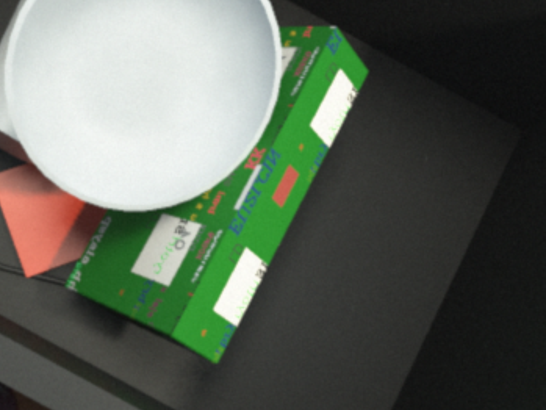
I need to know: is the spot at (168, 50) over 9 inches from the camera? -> yep
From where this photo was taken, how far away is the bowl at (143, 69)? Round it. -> Estimated at 15 inches.
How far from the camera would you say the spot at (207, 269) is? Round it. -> Close to 14 inches.
